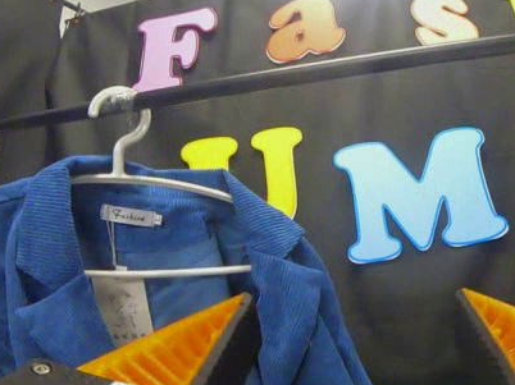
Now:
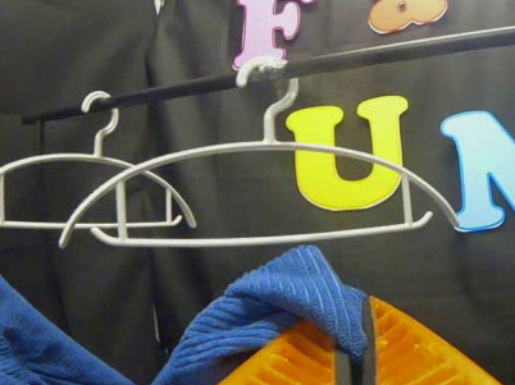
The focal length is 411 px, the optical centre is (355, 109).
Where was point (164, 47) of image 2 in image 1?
[65, 73]
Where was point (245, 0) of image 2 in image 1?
[146, 27]
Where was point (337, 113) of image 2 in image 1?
[231, 144]
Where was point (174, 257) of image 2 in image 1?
hidden
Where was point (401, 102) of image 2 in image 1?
[295, 134]
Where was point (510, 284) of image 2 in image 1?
[411, 316]
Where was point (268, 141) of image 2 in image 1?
[115, 173]
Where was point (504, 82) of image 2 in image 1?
[399, 112]
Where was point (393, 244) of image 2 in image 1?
hidden
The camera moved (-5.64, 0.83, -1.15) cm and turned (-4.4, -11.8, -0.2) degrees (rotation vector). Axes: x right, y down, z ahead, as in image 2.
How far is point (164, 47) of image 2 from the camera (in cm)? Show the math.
In image 1: (65, 73)
Lens distortion: too large to triangulate
Estimated depth ~ 120.5 cm
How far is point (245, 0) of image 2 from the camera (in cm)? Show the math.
In image 1: (146, 27)
Lens distortion: too large to triangulate
Estimated depth ~ 123.1 cm
